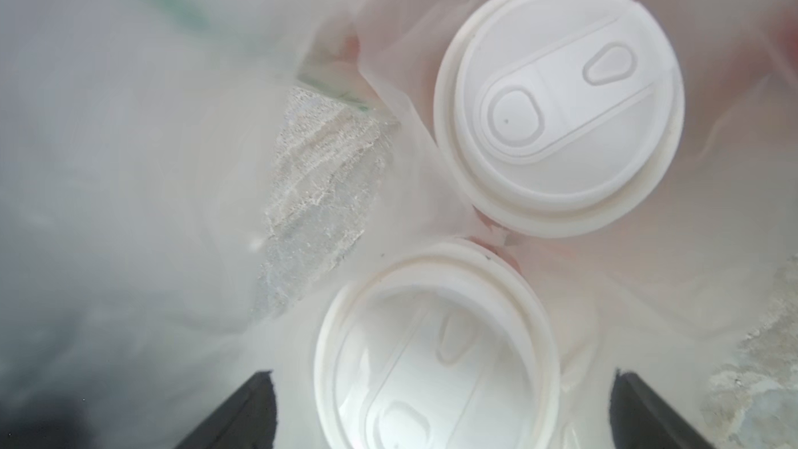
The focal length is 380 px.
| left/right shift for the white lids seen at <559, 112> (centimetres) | right by 3.7 |
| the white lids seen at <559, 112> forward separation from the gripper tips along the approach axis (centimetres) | 7.0 |
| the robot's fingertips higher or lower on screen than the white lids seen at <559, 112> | lower |
